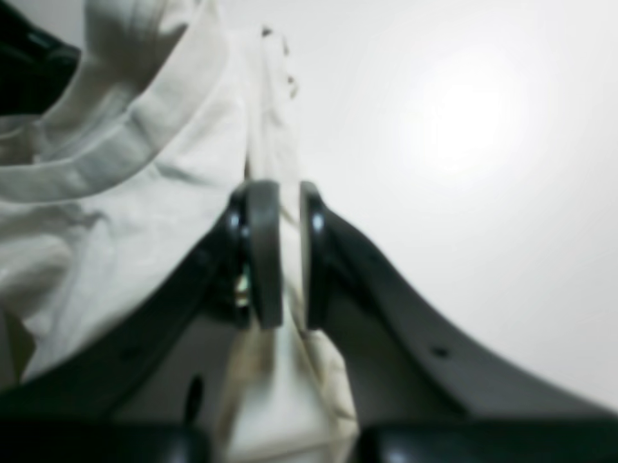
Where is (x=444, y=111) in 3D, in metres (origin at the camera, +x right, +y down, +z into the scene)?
(0.062, -0.055, 0.166)

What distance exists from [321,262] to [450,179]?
0.325ft

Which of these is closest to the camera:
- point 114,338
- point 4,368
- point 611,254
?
point 114,338

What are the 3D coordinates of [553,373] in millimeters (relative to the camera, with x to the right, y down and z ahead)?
(98, 57, 146)

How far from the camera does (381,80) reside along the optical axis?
0.573 feet

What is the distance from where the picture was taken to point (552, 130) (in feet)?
0.506

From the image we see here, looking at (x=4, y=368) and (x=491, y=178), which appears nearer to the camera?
(x=491, y=178)

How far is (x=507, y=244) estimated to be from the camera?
0.506 ft

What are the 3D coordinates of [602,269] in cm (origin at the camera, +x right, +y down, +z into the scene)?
(11.5, 1.5, 14.5)

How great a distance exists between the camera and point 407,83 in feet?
0.563

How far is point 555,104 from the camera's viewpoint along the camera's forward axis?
0.508 ft

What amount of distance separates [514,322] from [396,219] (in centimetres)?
6.4

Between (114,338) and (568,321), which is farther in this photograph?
(568,321)

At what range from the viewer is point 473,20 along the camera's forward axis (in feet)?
0.547

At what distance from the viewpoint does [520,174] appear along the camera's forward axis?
0.510 ft

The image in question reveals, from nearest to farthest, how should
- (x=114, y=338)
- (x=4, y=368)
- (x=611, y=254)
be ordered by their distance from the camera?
1. (x=114, y=338)
2. (x=611, y=254)
3. (x=4, y=368)

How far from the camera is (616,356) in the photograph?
142mm

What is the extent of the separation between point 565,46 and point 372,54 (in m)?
0.081

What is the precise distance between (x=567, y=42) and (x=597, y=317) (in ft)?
0.377

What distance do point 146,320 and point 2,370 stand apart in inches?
64.87

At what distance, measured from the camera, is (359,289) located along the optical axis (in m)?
0.076

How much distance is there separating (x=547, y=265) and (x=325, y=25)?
0.155 meters
